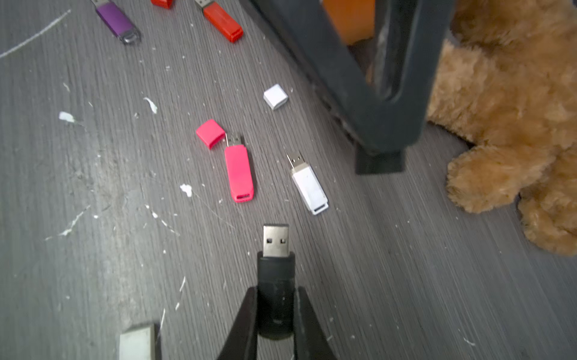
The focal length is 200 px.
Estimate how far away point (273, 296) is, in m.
0.086
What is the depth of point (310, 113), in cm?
20.0
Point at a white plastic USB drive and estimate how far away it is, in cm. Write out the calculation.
Pixel: (307, 184)
Edge pixels: (292, 153), (321, 211)
Span in the image = √((321 − 292)² + (211 − 153)²) = 65 px
True span ≈ 5.4 cm
Distance = focal length × true span ÷ span in the image = 200 × 5.4 ÷ 65 = 16.6 cm
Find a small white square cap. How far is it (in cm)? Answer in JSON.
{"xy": [275, 97], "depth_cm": 18.9}
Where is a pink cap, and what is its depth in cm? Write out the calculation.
Pixel: (209, 133)
Edge pixels: (202, 124), (218, 141)
Span in the image = √((218 − 202)² + (141 − 124)²) = 23 px
True span ≈ 1.9 cm
Distance = focal length × true span ÷ span in the image = 200 × 1.9 ÷ 23 = 16.5 cm
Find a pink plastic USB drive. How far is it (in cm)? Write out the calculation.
Pixel: (239, 171)
Edge pixels: (233, 134), (243, 202)
Span in the image = √((243 − 233)² + (202 − 134)²) = 69 px
True span ≈ 5.5 cm
Distance = focal length × true span ÷ span in the image = 200 × 5.5 ÷ 69 = 15.9 cm
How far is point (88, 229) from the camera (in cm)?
14.3
